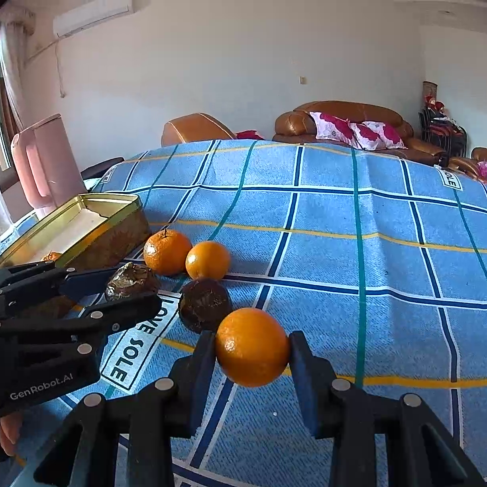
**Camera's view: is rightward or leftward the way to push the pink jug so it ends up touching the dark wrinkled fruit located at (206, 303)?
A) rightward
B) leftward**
A) rightward

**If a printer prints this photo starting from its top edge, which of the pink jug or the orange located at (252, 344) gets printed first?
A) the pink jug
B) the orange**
A) the pink jug

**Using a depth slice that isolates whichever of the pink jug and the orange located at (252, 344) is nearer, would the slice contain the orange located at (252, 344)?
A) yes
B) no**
A) yes

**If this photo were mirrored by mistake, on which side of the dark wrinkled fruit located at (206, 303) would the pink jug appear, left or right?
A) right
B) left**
A) right

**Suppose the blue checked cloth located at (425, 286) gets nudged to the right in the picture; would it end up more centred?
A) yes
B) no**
B) no

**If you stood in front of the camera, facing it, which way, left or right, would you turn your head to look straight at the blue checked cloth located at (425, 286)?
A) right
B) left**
B) left

